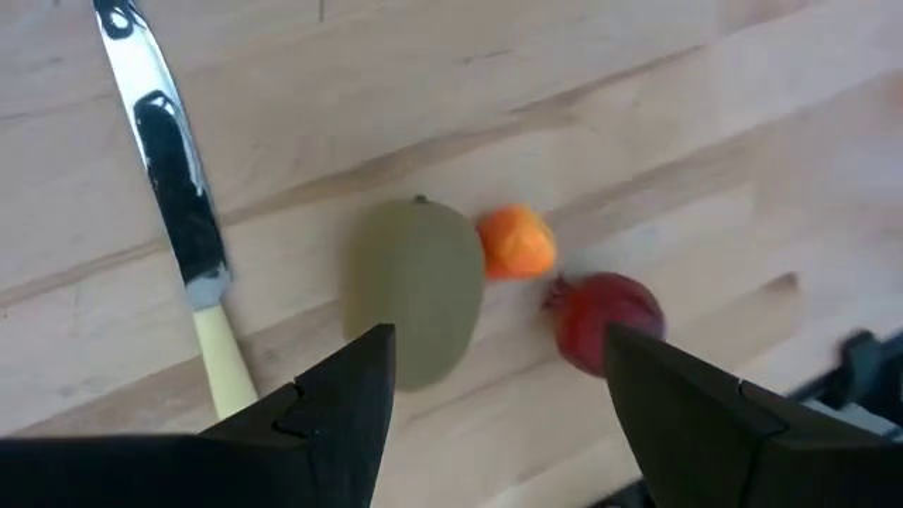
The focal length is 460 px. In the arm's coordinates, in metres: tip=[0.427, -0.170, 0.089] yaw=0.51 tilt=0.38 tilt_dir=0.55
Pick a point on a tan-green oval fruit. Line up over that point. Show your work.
Tan-green oval fruit: pixel (412, 284)
Spot straight below the gripper: (437, 277)
Gap right in the picture ~ -0.007 m
Gap up in the picture ~ -0.003 m
Picture right, in the arm's axes = (cos(yaw), sin(yaw)) = (cos(0.51), sin(0.51)) = (0.873, 0.488)
Picture up, in the arm's axes = (-sin(yaw), cos(yaw)) = (-0.488, 0.873)
Move = gap right * picture right + gap up * picture up = -0.007 * (0.873, 0.488) + (-0.003) * (-0.488, 0.873) = (-0.005, -0.006) m
Target = tip + move = (0.427, -0.170) + (-0.005, -0.006) = (0.422, -0.176) m
Length of the move = sqrt((-0.005)**2 + (-0.006)**2) = 0.008 m
Lined up to begin with (within 0.02 m)? 0.008 < 0.02, so yes
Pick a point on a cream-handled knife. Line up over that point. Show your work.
Cream-handled knife: pixel (146, 83)
Spot straight below the gripper: (437, 277)
Gap right in the picture ~ -0.079 m
Gap up in the picture ~ 0.059 m
Picture right, in the arm's axes = (cos(yaw), sin(yaw)) = (cos(0.51), sin(0.51)) = (0.873, 0.488)
Picture up, in the arm's axes = (-sin(yaw), cos(yaw)) = (-0.488, 0.873)
Move = gap right * picture right + gap up * picture up = -0.079 * (0.873, 0.488) + 0.059 * (-0.488, 0.873) = (-0.098, 0.013) m
Target = tip + move = (0.427, -0.170) + (-0.098, 0.013) = (0.329, -0.157) m
Length of the move = sqrt((-0.098)**2 + 0.013**2) = 0.099 m
Lined up to begin with (within 0.02 m)? 0.099 >= 0.02, so no
